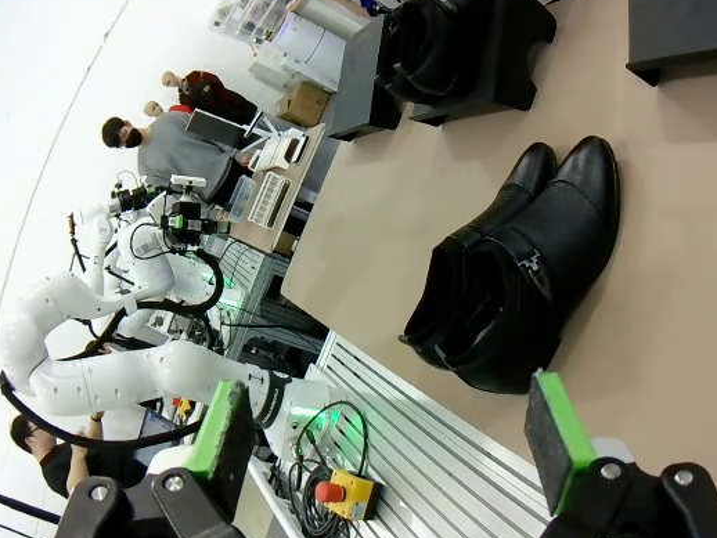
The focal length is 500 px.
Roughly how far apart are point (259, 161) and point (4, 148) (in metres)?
3.013

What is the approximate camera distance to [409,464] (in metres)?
0.788

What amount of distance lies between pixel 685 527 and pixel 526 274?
360mm

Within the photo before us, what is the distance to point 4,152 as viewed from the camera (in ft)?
12.441

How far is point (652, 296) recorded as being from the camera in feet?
1.235

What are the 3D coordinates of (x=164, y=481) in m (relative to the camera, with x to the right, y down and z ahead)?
(-0.041, 0.045, 0.093)

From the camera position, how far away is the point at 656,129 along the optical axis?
42.2cm

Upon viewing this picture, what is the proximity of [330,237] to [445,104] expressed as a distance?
460 mm

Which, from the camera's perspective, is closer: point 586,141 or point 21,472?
point 586,141

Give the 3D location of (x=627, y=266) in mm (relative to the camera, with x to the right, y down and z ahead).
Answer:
(244, -1, 411)

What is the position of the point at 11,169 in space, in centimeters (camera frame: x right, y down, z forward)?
(-326.3, -90.7, 385.2)

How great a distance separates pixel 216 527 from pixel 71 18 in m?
5.318

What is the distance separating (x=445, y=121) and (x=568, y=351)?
0.494 metres

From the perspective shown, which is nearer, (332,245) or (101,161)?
(332,245)

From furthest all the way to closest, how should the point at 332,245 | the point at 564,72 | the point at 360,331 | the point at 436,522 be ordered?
the point at 332,245, the point at 360,331, the point at 436,522, the point at 564,72

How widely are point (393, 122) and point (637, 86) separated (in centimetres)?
57.7

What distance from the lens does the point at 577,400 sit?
0.408 meters

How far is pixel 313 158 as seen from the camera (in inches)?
81.12

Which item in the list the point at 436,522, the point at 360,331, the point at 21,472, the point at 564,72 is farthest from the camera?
the point at 21,472

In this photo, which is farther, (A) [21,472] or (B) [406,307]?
(A) [21,472]

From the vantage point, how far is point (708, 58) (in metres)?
0.327

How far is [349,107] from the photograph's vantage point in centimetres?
105.1

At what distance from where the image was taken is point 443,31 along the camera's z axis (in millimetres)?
598
